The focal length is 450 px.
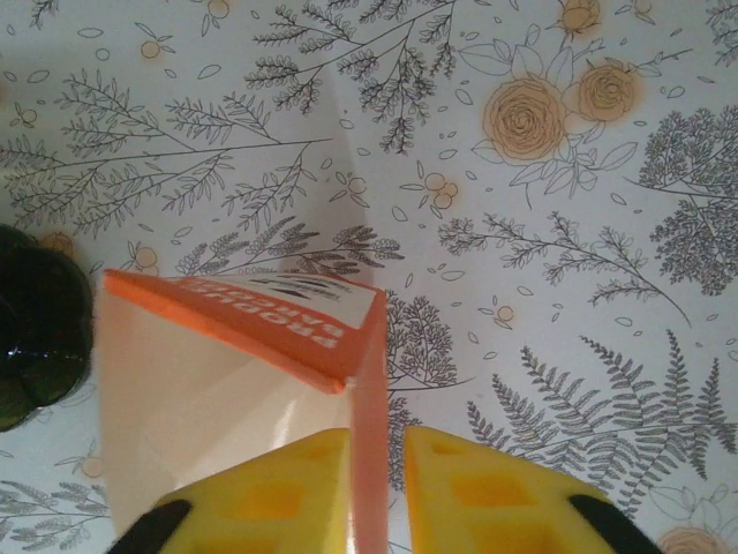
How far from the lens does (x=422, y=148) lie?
0.214 metres

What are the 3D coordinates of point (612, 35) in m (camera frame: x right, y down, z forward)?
(0.115, -0.115, 0.212)

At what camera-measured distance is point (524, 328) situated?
0.219 m

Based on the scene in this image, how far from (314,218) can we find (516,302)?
0.346ft

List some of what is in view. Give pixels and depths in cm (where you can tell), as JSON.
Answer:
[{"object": "coffee filter pack", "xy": [220, 381]}, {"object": "tabletop", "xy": [575, 231], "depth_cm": 21.7}]

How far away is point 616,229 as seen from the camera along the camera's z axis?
21.7 centimetres

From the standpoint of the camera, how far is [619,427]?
222 millimetres

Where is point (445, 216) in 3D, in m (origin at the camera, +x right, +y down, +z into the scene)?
(0.035, -0.029, 0.216)

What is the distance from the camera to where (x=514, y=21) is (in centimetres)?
21.1

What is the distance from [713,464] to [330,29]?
285 mm

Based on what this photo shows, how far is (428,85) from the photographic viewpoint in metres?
0.212

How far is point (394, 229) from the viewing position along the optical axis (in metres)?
0.216

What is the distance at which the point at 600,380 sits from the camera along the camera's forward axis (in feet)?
0.725
